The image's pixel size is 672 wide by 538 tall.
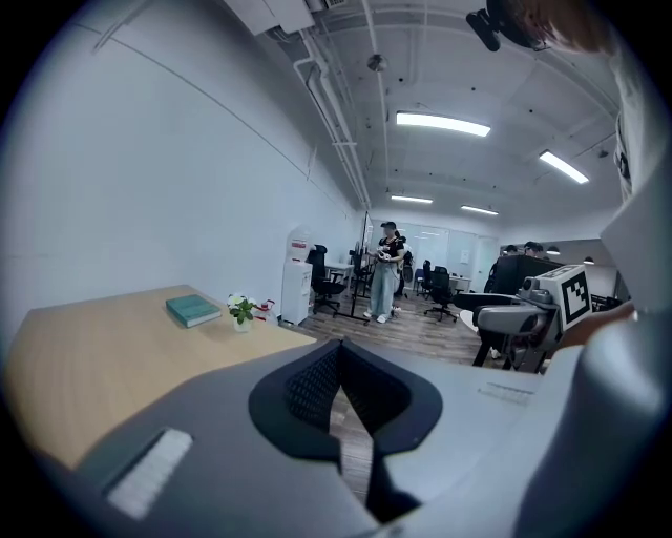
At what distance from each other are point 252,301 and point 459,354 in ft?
7.501

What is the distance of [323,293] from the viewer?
8.066ft

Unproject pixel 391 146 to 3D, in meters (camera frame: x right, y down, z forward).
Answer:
(1.158, -2.569, 2.830)

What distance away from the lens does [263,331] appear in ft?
1.786

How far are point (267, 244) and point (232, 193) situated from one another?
64.0 centimetres

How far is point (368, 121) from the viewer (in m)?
2.290

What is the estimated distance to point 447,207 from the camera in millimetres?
4076

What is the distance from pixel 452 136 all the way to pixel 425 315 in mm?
3430

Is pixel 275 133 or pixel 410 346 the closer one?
pixel 275 133

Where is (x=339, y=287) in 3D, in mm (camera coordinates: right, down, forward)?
(45, 332, 2531)

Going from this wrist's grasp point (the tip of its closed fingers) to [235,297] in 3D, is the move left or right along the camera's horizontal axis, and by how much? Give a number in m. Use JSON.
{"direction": "left", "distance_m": 0.359}

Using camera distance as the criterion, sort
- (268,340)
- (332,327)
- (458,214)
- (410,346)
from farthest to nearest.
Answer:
1. (458,214)
2. (332,327)
3. (410,346)
4. (268,340)

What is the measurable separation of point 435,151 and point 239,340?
4.199 m

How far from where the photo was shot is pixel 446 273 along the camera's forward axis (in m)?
2.974

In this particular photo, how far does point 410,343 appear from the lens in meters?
1.824

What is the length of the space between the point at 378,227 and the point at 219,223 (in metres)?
4.263

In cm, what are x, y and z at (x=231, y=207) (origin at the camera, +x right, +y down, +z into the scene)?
(-84.7, -47.7, 110.3)

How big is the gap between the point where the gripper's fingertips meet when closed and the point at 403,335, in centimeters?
230.2

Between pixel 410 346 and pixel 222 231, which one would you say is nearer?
pixel 222 231

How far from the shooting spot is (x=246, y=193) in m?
1.208

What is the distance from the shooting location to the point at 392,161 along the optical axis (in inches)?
133.53

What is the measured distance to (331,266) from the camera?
3042mm

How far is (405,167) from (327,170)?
2.304 metres

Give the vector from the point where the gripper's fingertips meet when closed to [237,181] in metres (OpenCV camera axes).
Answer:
(-0.820, -0.756, 0.982)

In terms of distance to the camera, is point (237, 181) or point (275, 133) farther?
point (275, 133)

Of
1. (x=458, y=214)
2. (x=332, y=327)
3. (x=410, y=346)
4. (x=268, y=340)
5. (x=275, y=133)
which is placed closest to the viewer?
(x=268, y=340)

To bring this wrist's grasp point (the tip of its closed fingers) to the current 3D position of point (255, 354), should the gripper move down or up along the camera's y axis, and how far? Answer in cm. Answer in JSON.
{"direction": "down", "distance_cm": 20.9}
